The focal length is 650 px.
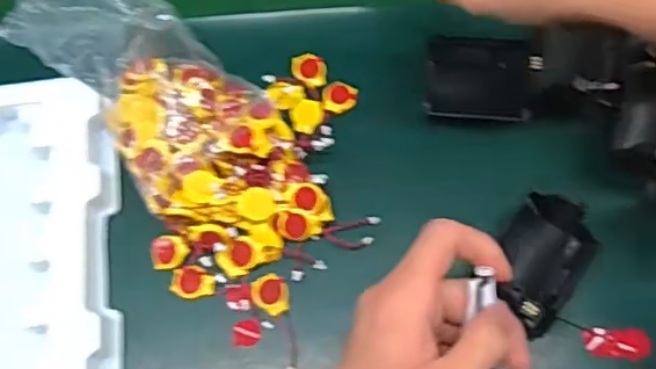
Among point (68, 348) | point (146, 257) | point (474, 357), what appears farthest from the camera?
point (146, 257)

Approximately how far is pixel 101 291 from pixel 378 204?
6.96 inches

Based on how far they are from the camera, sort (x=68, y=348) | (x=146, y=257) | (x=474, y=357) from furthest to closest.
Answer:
(x=146, y=257), (x=68, y=348), (x=474, y=357)

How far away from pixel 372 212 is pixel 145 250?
143 millimetres

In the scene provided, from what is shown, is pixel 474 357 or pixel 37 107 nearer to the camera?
pixel 474 357

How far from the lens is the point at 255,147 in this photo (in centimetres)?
39.4

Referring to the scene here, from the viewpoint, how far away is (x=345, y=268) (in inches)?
15.79

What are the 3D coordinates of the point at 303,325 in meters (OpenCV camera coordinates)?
(-0.015, 0.083, 0.388)

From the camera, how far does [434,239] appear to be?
305 millimetres

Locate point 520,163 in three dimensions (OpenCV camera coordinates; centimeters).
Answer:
(12.4, -1.4, 42.0)

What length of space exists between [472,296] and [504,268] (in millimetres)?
22

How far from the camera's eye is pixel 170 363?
380 mm

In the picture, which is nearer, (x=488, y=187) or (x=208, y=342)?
(x=208, y=342)

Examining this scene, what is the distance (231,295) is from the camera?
15.41 inches

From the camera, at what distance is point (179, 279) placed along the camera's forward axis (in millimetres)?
397

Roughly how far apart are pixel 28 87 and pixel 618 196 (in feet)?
1.25

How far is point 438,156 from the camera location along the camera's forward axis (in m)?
0.43

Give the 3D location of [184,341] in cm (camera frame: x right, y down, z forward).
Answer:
(-8.4, 9.2, 38.4)

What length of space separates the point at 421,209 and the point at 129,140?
18.6 centimetres

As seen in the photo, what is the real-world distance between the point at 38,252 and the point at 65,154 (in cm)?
6.2

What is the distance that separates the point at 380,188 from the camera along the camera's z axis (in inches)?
16.43

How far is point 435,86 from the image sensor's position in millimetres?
415
